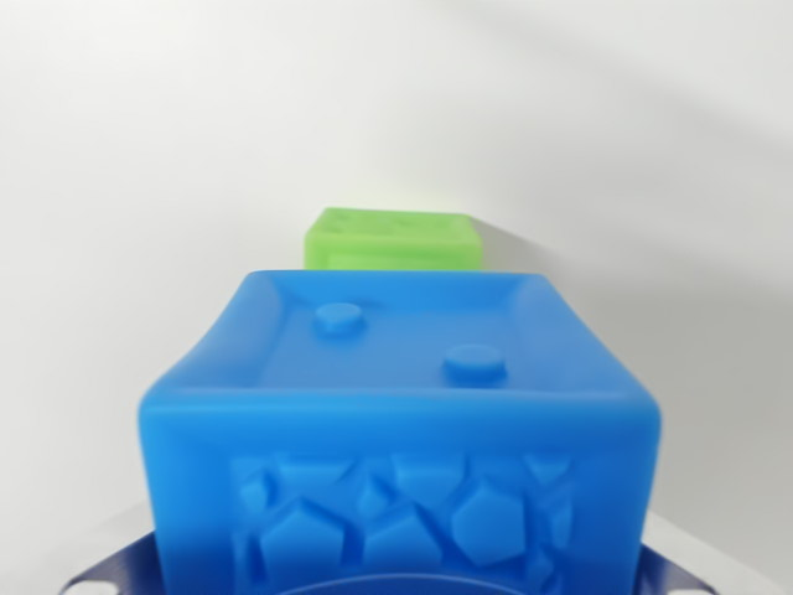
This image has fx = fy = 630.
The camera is 235 millimetres above the tabletop.
